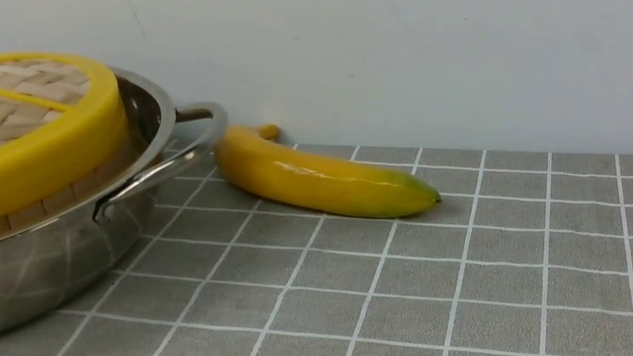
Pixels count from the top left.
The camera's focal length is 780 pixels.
depth from camera for the spot at pixel column 246, row 101
Use metres. Use a full sentence. -> From where the picture was taken, the spot at pixel column 246, row 101 is about 0.625 m away.
If you measured from the camera, would the spot at pixel column 522, row 117 or the spot at pixel column 404, row 328 be closer? Use a full sentence. -> Between the spot at pixel column 522, row 117 and the spot at pixel column 404, row 328, the one that comes first in depth is the spot at pixel column 404, row 328.
Work out how far the spot at pixel column 515, row 152 is from the camera's viewpoint. Use metres. Use a full sentence. -> Along the camera's viewing axis, the spot at pixel column 515, row 152 is 0.578 m out.
In the actual world, the spot at pixel column 356, row 59 is how far from the spot at pixel column 404, row 328? Use metres. Use a full sentence. -> The actual distance between the spot at pixel column 356, row 59 and the spot at pixel column 404, row 328 is close to 0.245 m.
What is the distance between the camera and the spot at pixel column 356, row 59? Use metres. Use a full sentence. -> The distance between the camera and the spot at pixel column 356, row 59 comes out to 0.582 m.
I want to know how far the spot at pixel column 418, row 98 is from the camera. Use metres. Use a full sentence. -> The camera depth at the spot at pixel column 418, row 98 is 0.584 m.
